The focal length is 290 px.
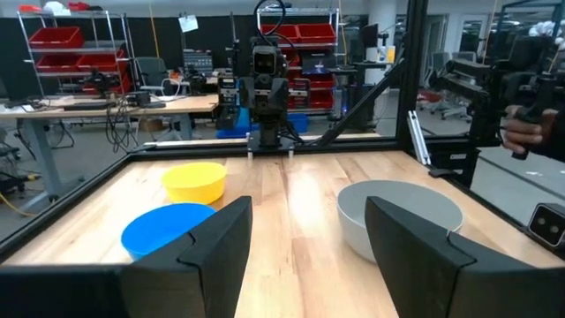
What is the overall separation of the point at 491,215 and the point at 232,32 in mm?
4810

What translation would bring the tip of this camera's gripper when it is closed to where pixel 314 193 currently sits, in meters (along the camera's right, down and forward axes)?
(0.048, 0.043, 0.450)

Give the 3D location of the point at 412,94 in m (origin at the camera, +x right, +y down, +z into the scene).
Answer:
(0.333, -0.174, 0.742)

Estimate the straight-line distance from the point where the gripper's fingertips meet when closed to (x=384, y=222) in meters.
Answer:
0.03

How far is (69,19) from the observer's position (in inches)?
177.00

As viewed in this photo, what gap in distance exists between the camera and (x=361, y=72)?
3.93 meters

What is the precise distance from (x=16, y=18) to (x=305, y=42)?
4409mm

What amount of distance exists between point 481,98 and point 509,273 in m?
0.88

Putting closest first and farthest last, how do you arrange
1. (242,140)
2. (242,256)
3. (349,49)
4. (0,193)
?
(242,256), (242,140), (0,193), (349,49)

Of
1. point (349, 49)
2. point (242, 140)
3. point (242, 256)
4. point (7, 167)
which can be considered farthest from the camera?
point (349, 49)

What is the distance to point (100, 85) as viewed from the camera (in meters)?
2.55

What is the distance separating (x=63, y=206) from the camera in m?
0.51

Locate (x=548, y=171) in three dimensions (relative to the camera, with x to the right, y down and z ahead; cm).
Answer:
(265.1, 10.0, 284.3)

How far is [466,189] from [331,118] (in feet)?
14.35

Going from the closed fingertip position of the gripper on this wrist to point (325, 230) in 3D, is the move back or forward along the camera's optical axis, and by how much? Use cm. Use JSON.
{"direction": "forward", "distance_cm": 33.4}

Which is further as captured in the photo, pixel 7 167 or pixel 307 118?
pixel 307 118

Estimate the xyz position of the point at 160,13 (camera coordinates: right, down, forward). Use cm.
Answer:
(-199.5, -236.9, 453.3)

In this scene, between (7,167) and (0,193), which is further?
(7,167)

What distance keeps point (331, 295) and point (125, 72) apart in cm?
498.5

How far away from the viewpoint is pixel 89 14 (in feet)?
14.55

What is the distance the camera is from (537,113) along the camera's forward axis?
499mm

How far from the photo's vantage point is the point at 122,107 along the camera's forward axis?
2079 mm

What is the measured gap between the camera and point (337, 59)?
178.44 inches

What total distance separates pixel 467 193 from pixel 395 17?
4.30 metres

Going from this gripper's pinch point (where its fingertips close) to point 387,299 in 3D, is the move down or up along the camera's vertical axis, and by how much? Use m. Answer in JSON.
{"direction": "down", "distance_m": 0.133}

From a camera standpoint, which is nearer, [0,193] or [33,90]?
[0,193]

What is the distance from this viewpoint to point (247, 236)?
0.10 metres
